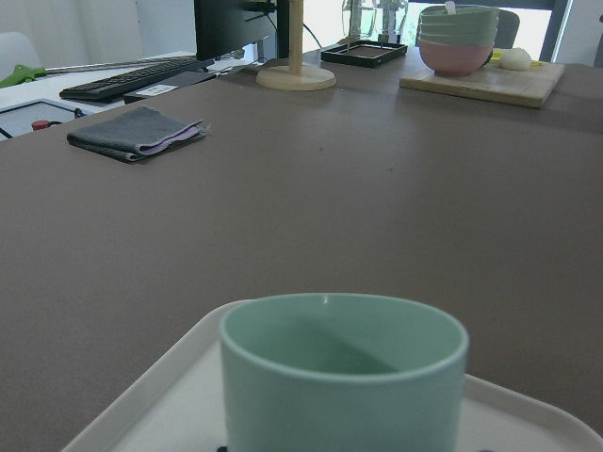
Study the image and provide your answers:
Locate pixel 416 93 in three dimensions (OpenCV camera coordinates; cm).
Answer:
(19.7, -23.1, 75.1)

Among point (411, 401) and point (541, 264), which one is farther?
point (541, 264)

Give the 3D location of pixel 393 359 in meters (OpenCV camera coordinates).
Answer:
(0.037, 0.053, 0.177)

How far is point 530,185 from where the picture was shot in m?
0.452

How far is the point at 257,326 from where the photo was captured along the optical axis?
17.2 cm

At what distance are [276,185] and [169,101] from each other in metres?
0.346

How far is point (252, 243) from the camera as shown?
0.354 meters

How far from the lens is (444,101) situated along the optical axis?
0.713 meters

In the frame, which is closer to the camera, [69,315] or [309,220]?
[69,315]

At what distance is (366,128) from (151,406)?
1.533 ft

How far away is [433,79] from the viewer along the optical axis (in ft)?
2.550

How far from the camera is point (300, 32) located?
0.776 meters

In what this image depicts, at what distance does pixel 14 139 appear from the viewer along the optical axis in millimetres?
542

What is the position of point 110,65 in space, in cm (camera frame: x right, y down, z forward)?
(-59.1, -50.5, 135.3)

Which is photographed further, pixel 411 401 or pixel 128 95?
pixel 128 95

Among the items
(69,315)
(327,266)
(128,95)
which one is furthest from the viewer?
(128,95)

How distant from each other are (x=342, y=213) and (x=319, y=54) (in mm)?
755

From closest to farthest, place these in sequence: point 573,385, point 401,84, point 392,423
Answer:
point 392,423, point 573,385, point 401,84

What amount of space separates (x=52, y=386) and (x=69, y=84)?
3.753ft

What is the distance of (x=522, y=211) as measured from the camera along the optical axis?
405mm

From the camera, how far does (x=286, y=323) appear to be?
0.580ft

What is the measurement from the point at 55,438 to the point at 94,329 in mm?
73

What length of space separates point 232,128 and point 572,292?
43.8 cm
